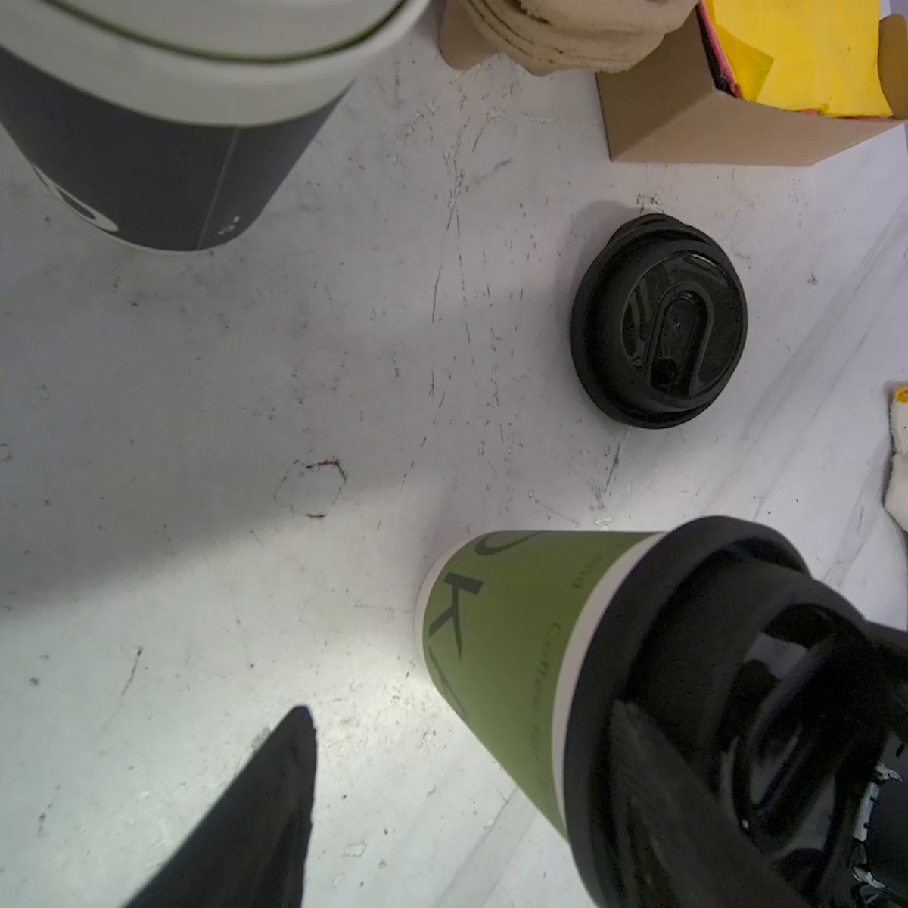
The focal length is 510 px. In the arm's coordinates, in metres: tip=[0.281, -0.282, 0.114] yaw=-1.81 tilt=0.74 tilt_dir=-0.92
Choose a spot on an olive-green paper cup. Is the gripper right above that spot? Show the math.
Olive-green paper cup: pixel (499, 654)
Where the gripper would land: (329, 620)
Offset right in the image ≈ 0.026 m
Offset up in the image ≈ 0.002 m
Image right, in the arm's axes = (cos(yaw), sin(yaw)) = (cos(-1.81), sin(-1.81)) = (-0.237, -0.972)
Image up, in the arm's axes = (-sin(yaw), cos(yaw)) = (0.972, -0.237)
Move = offset right × image right + offset up × image up = 0.026 × (-0.237, -0.972) + 0.002 × (0.972, -0.237) = (-0.004, -0.026) m
Target = tip + move = (0.281, -0.282) + (-0.004, -0.026) = (0.277, -0.308) m
Length of the move = √((-0.004)² + (-0.026)²) = 0.026 m
Lined up (within 0.02 m)? 0.026 ≥ 0.02, so no
